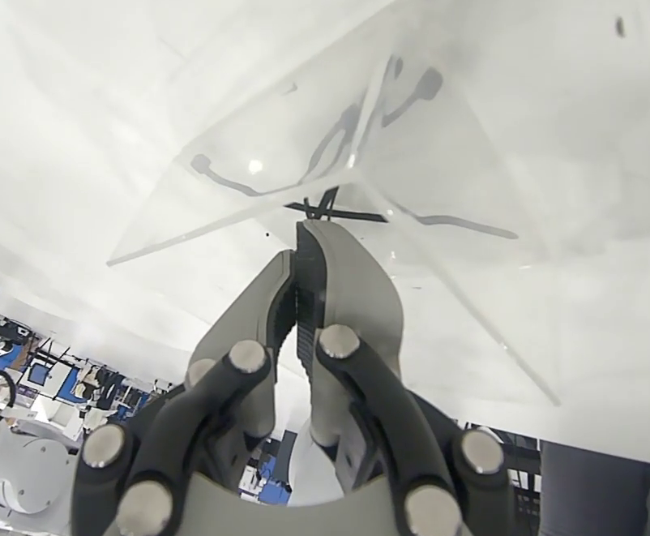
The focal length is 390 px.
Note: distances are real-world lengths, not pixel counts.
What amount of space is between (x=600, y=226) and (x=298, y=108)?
77 mm

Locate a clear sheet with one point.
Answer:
(466, 221)

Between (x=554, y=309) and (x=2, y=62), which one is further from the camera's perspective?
(x=554, y=309)

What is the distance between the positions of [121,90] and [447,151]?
86mm

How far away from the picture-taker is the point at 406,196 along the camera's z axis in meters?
0.107

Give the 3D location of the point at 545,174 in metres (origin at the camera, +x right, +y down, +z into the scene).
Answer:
(0.049, -0.020, 0.089)

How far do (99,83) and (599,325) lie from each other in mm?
171

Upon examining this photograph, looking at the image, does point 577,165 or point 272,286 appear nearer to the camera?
point 577,165

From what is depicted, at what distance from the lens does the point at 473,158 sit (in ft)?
0.296

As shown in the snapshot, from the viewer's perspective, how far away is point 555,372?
0.586 ft

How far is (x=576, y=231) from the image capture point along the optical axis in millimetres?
102

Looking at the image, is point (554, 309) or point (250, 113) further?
point (554, 309)

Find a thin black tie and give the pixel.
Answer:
[350,214]

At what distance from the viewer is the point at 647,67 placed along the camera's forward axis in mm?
65

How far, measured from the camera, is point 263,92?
8.7 cm

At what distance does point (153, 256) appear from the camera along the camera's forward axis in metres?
0.198

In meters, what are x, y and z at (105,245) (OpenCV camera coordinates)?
(-0.120, -0.012, 0.205)

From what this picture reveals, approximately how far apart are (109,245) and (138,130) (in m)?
0.116

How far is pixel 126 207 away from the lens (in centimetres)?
15.7
